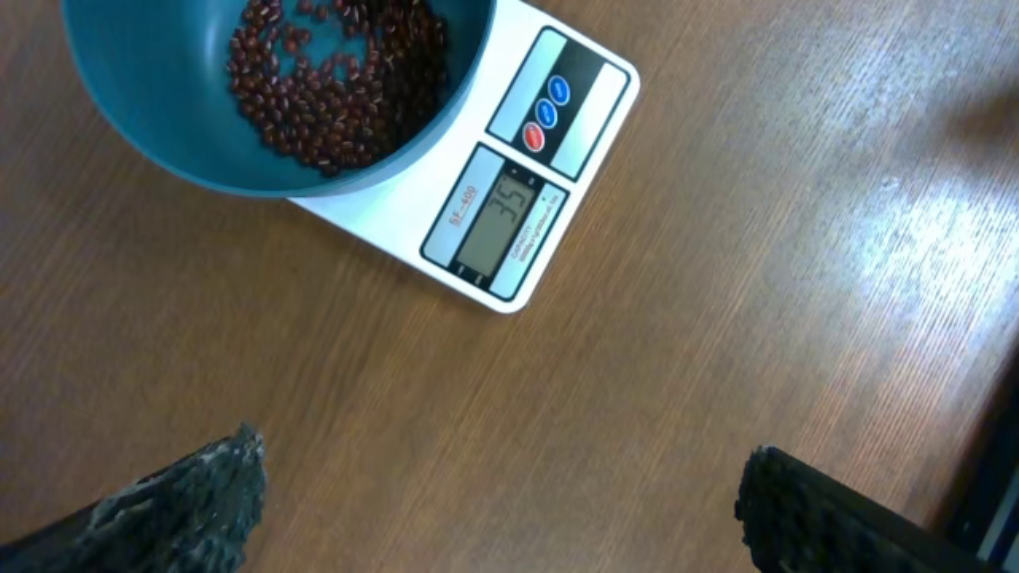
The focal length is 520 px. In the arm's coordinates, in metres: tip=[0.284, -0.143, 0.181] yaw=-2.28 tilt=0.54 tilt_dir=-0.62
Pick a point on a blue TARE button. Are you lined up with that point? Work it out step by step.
Blue TARE button: at (558, 85)
Where the gripper would land: (526, 377)
Offset right in the picture ≈ 0.017 m
Offset up in the picture ≈ 0.157 m
Picture right, in the arm's axes = (cos(yaw), sin(yaw)) = (cos(-2.28), sin(-2.28)) = (-0.651, -0.759)
Picture up, in the arm's axes = (-sin(yaw), cos(yaw)) = (0.759, -0.651)
Move = offset right * picture right + offset up * picture up = 0.017 * (-0.651, -0.759) + 0.157 * (0.759, -0.651) = (0.108, -0.115) m
Target = tip + move = (0.284, -0.143) + (0.108, -0.115) = (0.392, -0.258) m
Distance to move = sqrt(0.108^2 + (-0.115)^2) = 0.158 m
Lined up (within 0.02 m)? 0.158 >= 0.02, so no
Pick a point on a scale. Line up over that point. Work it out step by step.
Scale: at (468, 215)
Where the gripper would land: (526, 377)
Offset right in the picture ≈ -0.030 m
Offset up in the picture ≈ 0.085 m
Picture right, in the arm's axes = (cos(yaw), sin(yaw)) = (cos(-2.28), sin(-2.28)) = (-0.651, -0.759)
Picture up, in the arm's axes = (-sin(yaw), cos(yaw)) = (0.759, -0.651)
Move = offset right * picture right + offset up * picture up = -0.030 * (-0.651, -0.759) + 0.085 * (0.759, -0.651) = (0.084, -0.033) m
Target = tip + move = (0.284, -0.143) + (0.084, -0.033) = (0.368, -0.176) m
Distance to move = sqrt(0.084^2 + (-0.033)^2) = 0.090 m
Already lined up (within 0.02 m)? 0.090 >= 0.02, so no
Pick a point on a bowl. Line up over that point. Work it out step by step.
Bowl: at (150, 50)
Where the gripper would land: (526, 377)
Offset right in the picture ≈ -0.166 m
Offset up in the picture ≈ 0.147 m
Picture right, in the arm's axes = (cos(yaw), sin(yaw)) = (cos(-2.28), sin(-2.28)) = (-0.651, -0.759)
Picture up, in the arm's axes = (-sin(yaw), cos(yaw)) = (0.759, -0.651)
Move = offset right * picture right + offset up * picture up = -0.166 * (-0.651, -0.759) + 0.147 * (0.759, -0.651) = (0.220, 0.030) m
Target = tip + move = (0.284, -0.143) + (0.220, 0.030) = (0.504, -0.113) m
Distance to move = sqrt(0.220^2 + 0.030^2) = 0.222 m
Already lined up (within 0.02 m)? 0.222 >= 0.02, so no
